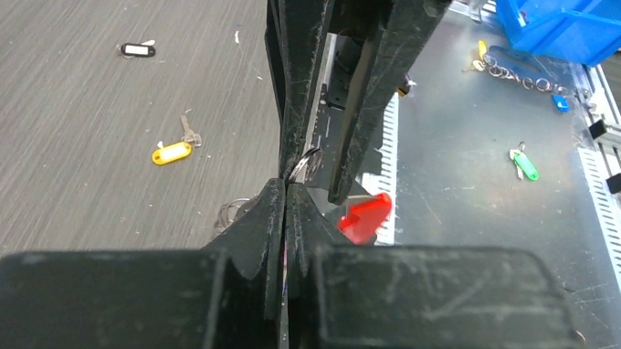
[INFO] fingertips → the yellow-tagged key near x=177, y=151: 0.37 meters
